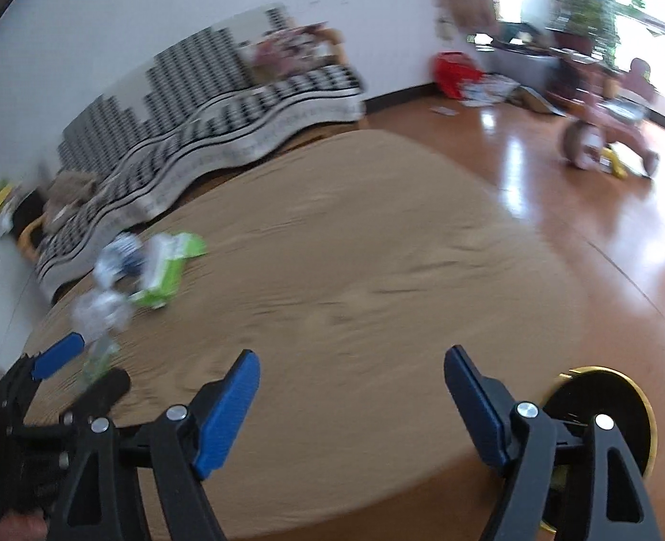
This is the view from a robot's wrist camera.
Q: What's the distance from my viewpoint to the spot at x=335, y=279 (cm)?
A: 27.1 cm
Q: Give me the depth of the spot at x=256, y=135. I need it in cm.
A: 89.7 cm
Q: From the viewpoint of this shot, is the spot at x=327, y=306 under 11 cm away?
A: No
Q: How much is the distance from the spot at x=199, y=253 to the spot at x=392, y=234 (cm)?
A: 25.1 cm
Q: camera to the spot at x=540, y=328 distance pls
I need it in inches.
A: 7.0 in
